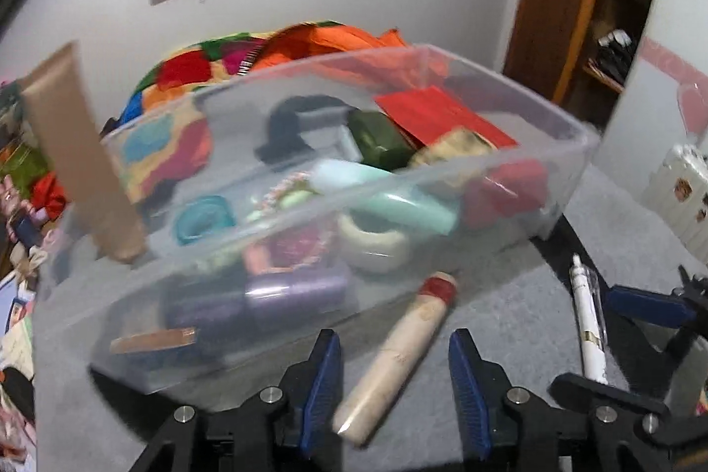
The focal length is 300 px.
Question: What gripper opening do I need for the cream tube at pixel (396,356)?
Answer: Around 16mm.

